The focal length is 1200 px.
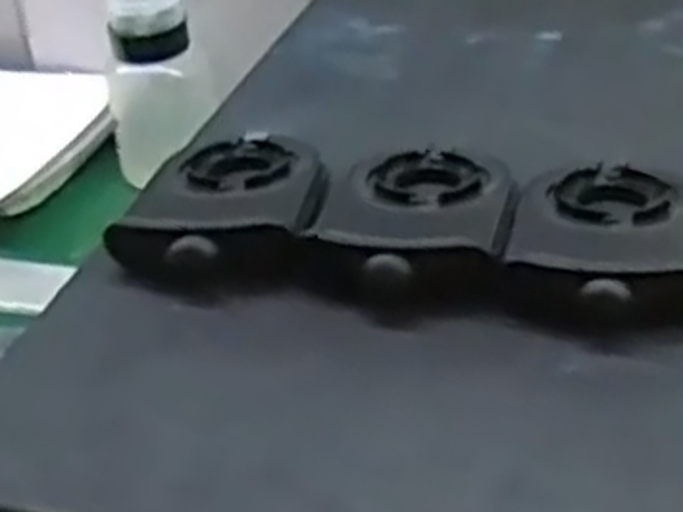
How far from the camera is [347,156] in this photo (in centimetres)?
41.5

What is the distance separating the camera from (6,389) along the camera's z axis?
33.3 centimetres

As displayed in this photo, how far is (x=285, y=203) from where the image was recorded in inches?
14.87

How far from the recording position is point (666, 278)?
0.315m

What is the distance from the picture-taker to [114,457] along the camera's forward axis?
1.008 ft

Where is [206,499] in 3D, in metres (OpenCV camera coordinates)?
(-0.031, 0.057, 0.293)

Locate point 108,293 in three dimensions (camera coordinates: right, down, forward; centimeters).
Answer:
(-6.9, 1.0, 36.4)

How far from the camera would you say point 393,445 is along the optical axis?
0.983 feet

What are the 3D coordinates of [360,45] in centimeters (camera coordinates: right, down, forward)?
(0.8, -8.8, 49.8)

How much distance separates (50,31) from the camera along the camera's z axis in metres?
0.840

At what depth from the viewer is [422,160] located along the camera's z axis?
400 mm

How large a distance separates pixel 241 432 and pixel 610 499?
0.092 metres

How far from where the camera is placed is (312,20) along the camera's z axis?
526 mm
